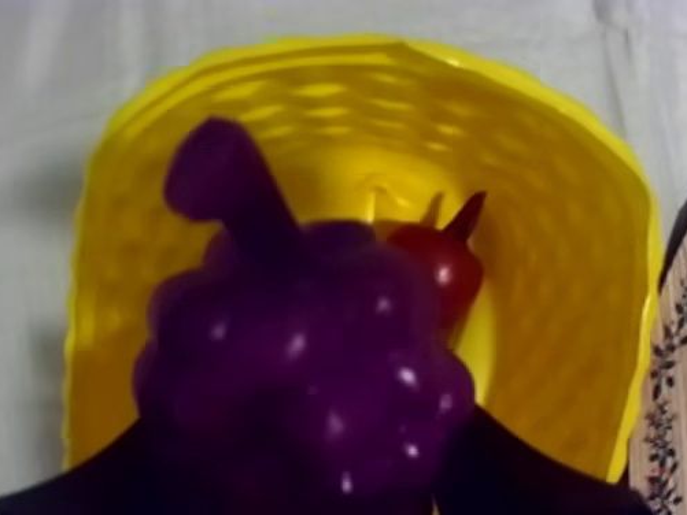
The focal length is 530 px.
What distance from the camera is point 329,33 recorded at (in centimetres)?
26.5

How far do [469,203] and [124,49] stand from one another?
0.213 metres

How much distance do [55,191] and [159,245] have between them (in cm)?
13.2

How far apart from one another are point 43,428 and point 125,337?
6.49 inches

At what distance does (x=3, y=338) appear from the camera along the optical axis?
287 millimetres

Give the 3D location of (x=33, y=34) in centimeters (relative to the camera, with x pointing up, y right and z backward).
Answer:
(14.6, -19.7, -27.8)

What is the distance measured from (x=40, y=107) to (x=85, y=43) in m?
0.049

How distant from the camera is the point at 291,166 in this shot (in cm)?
23.6

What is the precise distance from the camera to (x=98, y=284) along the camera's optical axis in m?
0.179

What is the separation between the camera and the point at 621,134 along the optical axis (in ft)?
0.839

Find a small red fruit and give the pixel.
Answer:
(443, 267)

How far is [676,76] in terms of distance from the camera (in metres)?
0.252

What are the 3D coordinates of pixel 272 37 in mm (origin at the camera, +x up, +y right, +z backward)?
(119, -37, -268)

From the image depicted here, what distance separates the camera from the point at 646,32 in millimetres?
252

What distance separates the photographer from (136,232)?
190 millimetres
